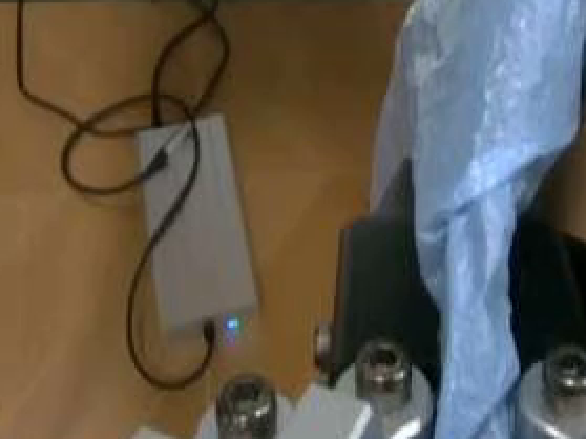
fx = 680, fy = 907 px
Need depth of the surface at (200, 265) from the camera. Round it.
39 in.
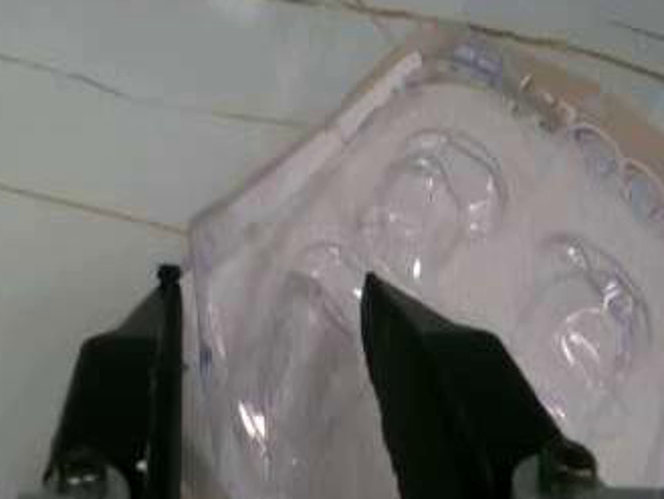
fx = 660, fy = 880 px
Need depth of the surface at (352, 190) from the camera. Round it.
7 in.
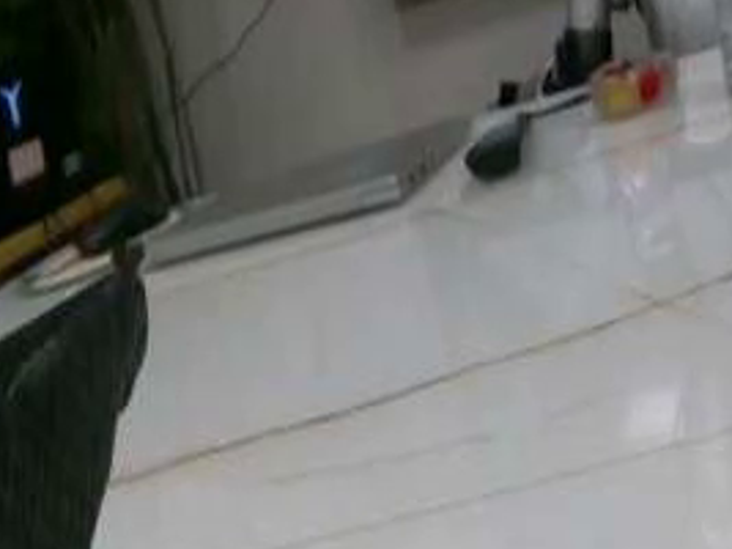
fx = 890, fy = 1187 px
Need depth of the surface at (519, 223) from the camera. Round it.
23 in.
